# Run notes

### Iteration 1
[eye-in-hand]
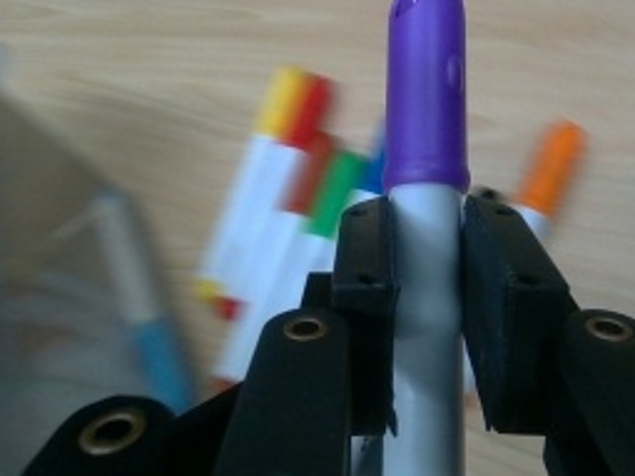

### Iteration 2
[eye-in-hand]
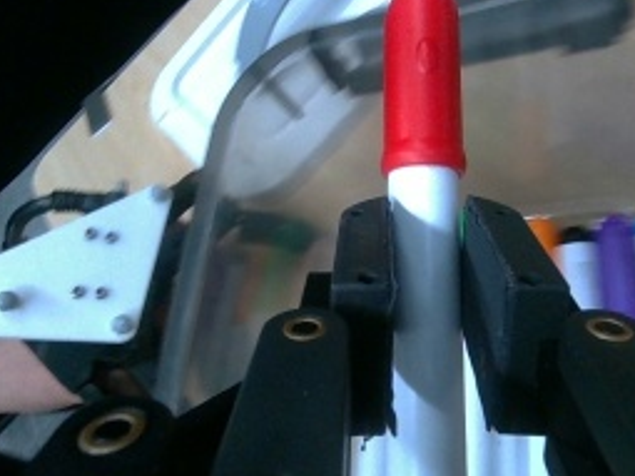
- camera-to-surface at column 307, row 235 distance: 0.309 metres
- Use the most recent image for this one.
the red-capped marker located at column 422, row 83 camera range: 0.105 metres
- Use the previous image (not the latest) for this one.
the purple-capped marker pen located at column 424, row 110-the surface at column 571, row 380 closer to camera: The surface at column 571, row 380
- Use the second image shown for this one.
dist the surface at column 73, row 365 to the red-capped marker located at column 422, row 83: 0.191 metres
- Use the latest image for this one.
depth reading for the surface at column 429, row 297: 0.093 metres
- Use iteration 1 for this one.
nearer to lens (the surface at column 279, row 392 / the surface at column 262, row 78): The surface at column 279, row 392
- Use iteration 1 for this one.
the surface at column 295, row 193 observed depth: 0.267 metres
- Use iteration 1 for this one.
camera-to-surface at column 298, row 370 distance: 0.066 metres
